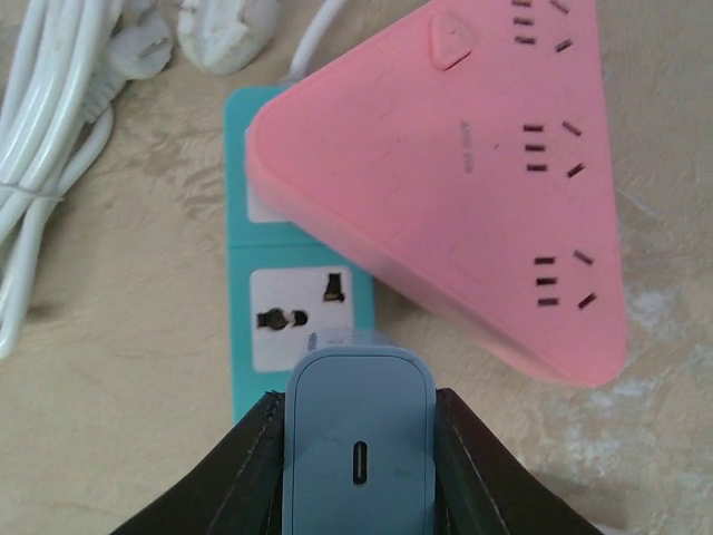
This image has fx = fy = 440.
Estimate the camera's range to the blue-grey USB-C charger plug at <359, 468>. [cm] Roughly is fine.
Estimated at 8 cm.
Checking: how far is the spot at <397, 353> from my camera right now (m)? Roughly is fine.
Estimated at 0.08 m.
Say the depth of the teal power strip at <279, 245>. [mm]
It's roughly 146 mm from the lens.
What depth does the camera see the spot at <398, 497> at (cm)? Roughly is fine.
8 cm, roughly.
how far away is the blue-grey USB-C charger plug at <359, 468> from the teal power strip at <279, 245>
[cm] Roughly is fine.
Around 8 cm.
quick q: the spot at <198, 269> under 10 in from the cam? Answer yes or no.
Yes
